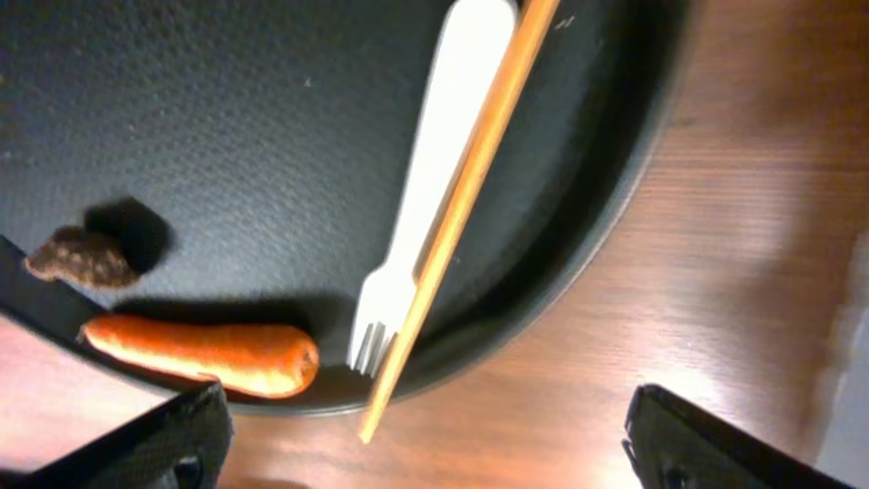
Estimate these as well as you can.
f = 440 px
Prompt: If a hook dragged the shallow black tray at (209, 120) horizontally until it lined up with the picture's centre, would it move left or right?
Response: Right.

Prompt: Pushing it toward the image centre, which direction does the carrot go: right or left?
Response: Right.

